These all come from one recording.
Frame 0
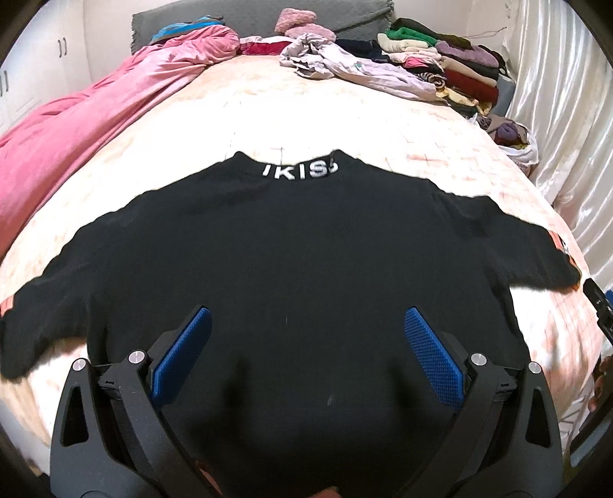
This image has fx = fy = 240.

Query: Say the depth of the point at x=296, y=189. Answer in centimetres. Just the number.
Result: 25.0
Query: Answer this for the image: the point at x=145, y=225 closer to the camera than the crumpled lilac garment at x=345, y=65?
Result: yes
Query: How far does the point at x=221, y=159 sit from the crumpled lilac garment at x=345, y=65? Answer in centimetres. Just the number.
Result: 71.6
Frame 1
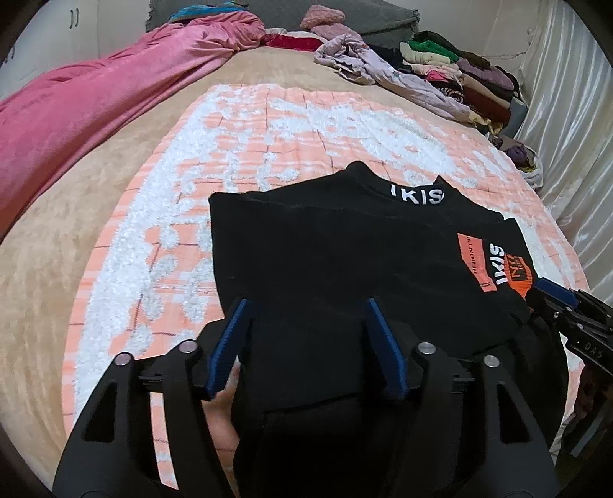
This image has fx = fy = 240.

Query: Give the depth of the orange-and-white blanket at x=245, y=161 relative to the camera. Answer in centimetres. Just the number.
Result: 25.6
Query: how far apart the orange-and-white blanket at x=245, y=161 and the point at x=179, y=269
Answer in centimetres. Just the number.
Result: 15.1
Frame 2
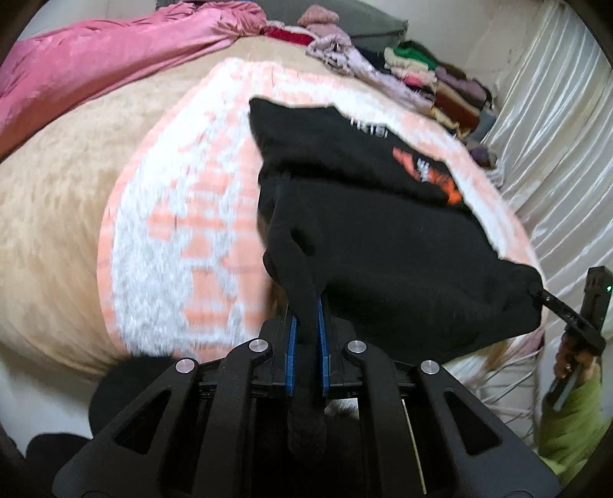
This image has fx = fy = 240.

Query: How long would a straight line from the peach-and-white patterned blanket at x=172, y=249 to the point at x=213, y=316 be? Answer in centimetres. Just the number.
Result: 6.0
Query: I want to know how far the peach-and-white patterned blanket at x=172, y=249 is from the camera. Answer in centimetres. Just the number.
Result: 16.2
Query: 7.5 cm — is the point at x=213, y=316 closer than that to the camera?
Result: no
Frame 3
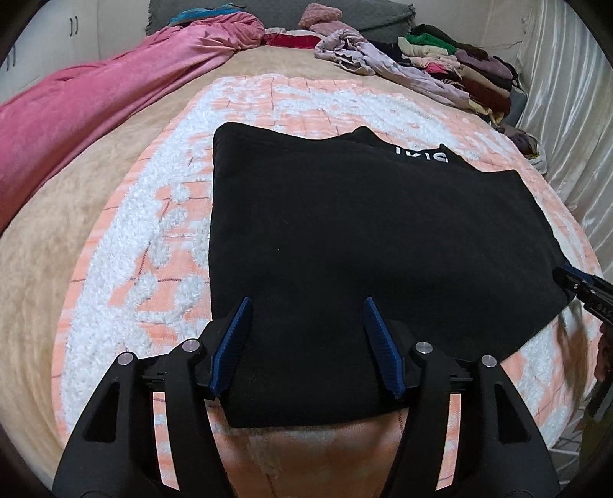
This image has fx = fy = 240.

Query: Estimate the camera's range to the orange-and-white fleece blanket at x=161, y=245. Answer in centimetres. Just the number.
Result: 14.6
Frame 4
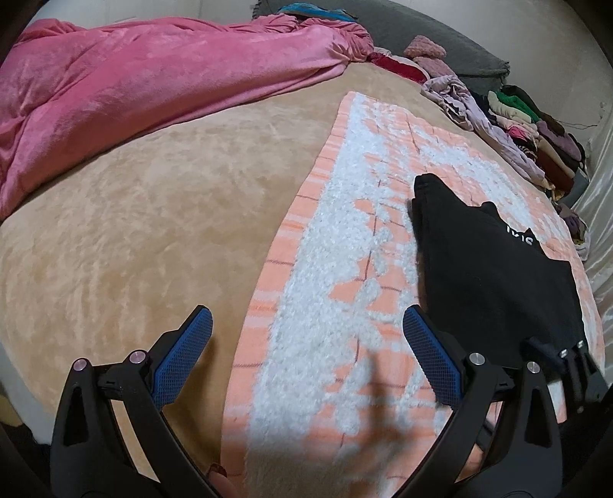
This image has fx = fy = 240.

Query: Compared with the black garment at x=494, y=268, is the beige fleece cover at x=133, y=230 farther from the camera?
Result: no
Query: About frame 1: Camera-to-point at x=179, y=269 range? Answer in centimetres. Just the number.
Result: 16.3
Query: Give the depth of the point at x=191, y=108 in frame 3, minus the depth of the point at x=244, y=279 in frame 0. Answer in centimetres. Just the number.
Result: 12.5
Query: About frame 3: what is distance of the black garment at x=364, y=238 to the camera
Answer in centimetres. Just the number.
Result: 13.6
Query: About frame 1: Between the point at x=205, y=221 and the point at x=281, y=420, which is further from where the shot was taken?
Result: point at x=205, y=221
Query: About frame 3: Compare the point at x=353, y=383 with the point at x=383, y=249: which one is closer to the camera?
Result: point at x=353, y=383
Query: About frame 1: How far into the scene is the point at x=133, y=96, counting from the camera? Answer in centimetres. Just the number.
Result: 30.6
